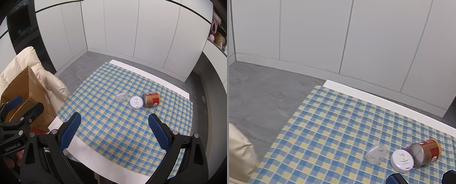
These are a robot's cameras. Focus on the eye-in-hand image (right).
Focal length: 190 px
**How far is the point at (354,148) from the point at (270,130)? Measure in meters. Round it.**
0.70 m.

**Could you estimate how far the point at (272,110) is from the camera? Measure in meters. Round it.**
1.09 m.

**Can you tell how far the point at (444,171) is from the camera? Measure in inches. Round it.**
16 in.

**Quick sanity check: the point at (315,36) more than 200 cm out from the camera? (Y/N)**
N.

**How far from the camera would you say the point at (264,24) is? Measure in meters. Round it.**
1.27 m.

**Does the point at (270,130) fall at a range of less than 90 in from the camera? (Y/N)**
Y.

